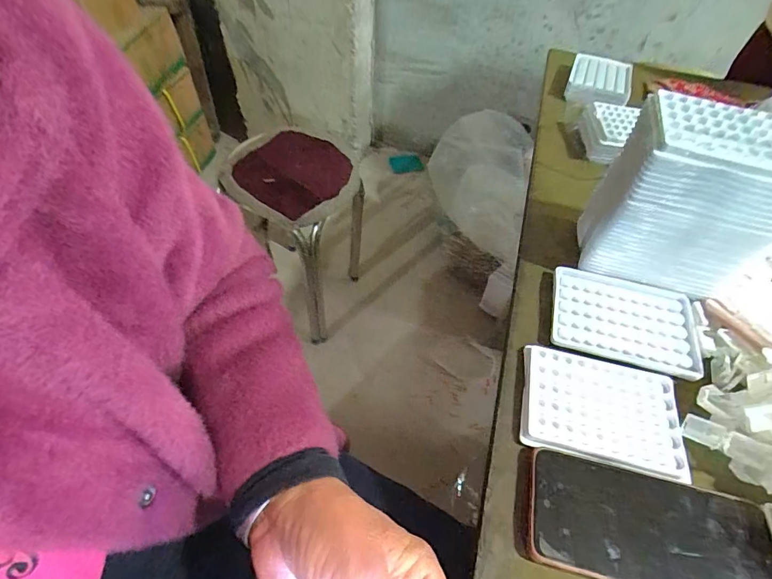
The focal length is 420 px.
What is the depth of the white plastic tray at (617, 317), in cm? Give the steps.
Endpoints: (552, 302), (699, 341)
True size: about 14.5 cm
Size in the image = sqrt((699 - 552)^2 + (341 - 302)^2) = 152 px
Depth = focal length * true size / size in the image = 420 * 14.5 / 152 = 40.1 cm
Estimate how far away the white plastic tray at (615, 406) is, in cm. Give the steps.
Endpoints: (524, 347), (691, 482)
True size: about 17.7 cm
Size in the image = sqrt((691 - 524)^2 + (482 - 347)^2) = 215 px
Depth = focal length * true size / size in the image = 420 * 17.7 / 215 = 34.6 cm
